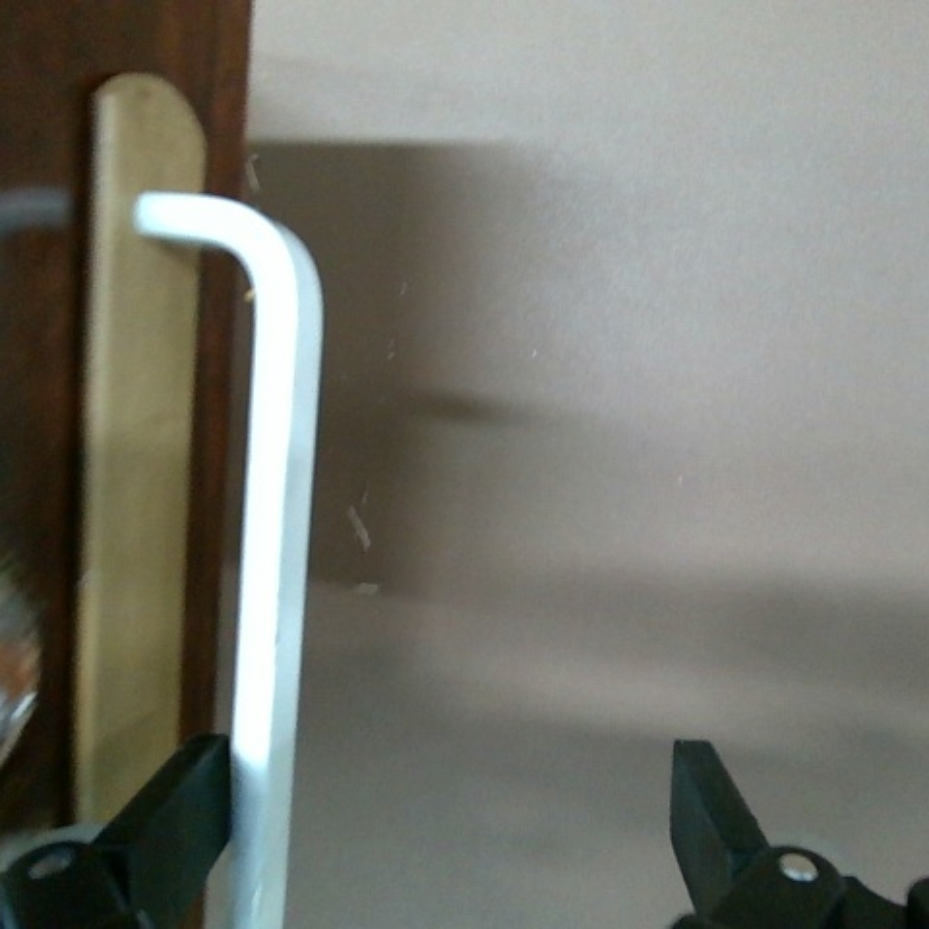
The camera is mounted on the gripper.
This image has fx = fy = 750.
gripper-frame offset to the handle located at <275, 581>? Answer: left 3.1 centimetres, then up 4.4 centimetres, then back 2.2 centimetres
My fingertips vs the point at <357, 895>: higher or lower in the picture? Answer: higher
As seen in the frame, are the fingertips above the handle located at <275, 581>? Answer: no
